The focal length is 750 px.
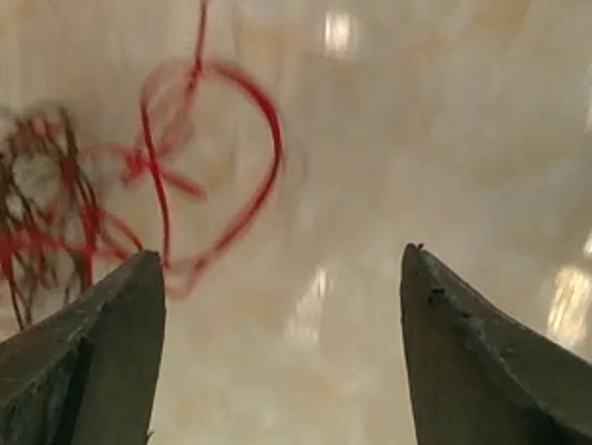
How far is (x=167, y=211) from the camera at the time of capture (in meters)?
0.27

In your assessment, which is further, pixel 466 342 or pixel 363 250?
pixel 363 250

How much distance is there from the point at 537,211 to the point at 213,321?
0.407 ft

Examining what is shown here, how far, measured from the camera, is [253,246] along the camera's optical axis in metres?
0.26

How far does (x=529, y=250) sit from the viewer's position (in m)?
0.20

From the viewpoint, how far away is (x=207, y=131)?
257mm

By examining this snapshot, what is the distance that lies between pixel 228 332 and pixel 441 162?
0.336 ft

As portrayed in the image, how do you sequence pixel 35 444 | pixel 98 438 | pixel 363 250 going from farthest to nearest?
pixel 363 250 → pixel 98 438 → pixel 35 444

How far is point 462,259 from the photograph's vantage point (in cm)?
21.5

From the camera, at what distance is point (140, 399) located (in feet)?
0.40

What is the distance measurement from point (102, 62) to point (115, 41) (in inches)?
0.43

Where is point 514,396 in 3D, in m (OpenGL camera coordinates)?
(0.023, -0.018, -0.081)

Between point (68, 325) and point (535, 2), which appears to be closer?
point (68, 325)

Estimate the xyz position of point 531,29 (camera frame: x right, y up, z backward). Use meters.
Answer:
(0.062, 0.050, -0.192)

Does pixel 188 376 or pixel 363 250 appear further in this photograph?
pixel 188 376

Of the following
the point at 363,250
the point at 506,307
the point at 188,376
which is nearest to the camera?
the point at 506,307

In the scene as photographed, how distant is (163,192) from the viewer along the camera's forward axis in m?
0.27

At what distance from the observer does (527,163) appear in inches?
7.85

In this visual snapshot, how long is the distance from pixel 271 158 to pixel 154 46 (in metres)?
0.06

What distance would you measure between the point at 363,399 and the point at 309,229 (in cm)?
5.7

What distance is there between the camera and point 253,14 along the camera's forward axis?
0.24 metres

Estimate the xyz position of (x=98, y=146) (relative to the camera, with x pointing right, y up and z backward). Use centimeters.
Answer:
(-7.6, 2.9, -28.9)

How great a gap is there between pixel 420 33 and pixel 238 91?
0.220 ft
